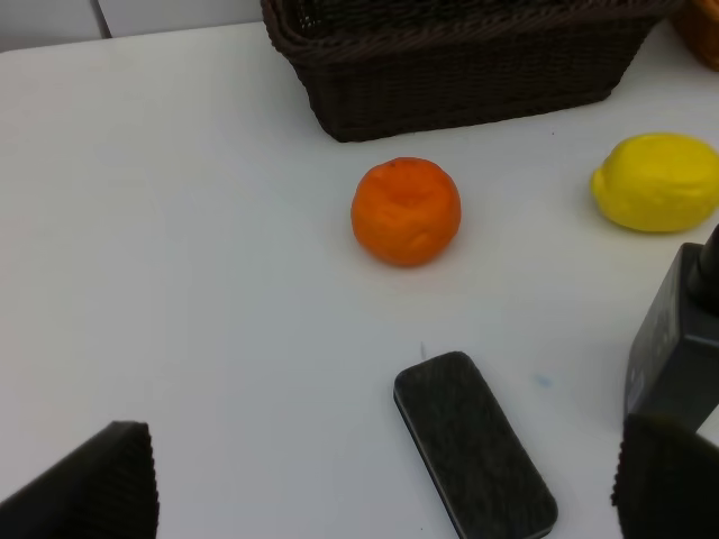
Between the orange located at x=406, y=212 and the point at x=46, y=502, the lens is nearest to the point at x=46, y=502.
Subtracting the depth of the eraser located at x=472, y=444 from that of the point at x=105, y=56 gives 10.5 inches.
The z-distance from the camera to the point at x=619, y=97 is 23.6 inches.
